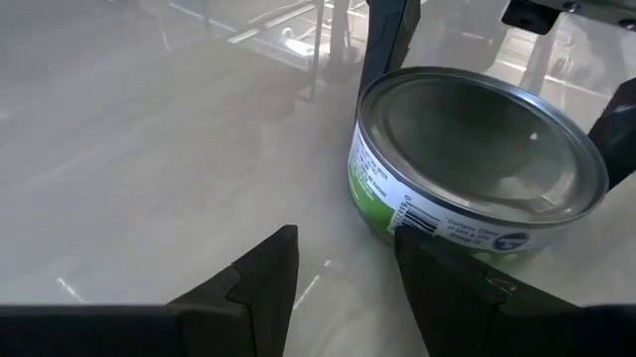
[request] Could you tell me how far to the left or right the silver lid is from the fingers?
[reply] 1.6 inches right
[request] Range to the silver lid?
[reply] around 4.1 inches
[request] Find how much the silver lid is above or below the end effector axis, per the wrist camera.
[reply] 1.3 inches up
